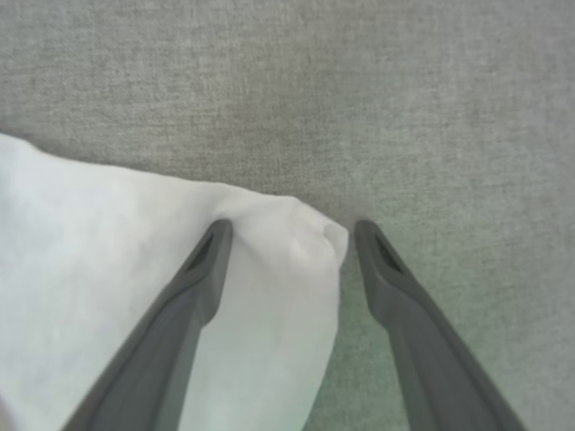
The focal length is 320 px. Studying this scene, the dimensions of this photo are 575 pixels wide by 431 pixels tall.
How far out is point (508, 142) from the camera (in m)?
0.11

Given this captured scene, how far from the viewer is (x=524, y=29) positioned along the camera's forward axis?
0.11 metres

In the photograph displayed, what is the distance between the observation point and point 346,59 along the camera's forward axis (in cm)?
9.7

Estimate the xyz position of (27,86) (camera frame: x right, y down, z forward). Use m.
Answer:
(-0.072, -0.036, 0.084)

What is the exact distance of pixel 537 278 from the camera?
0.12 metres

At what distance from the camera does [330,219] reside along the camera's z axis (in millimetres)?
99

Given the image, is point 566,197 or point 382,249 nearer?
point 382,249

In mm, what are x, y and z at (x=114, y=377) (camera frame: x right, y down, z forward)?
(-32, 30, 58)

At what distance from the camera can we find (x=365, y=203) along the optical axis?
3.98 inches

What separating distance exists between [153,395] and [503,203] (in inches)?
4.76

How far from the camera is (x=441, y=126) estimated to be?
10.4 centimetres

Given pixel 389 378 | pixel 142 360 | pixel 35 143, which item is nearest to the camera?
pixel 142 360

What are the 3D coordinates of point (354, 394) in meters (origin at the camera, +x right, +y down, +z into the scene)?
(0.023, 0.061, 0.107)

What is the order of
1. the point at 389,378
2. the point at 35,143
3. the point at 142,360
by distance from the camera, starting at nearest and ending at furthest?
1. the point at 142,360
2. the point at 35,143
3. the point at 389,378

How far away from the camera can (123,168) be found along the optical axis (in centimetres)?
8.9

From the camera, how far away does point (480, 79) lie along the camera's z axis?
105 mm

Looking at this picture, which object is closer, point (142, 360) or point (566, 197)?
point (142, 360)

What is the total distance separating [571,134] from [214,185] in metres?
0.13

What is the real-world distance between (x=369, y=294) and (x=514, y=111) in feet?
0.28

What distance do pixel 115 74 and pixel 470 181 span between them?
0.12m

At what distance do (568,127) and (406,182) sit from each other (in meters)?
0.07
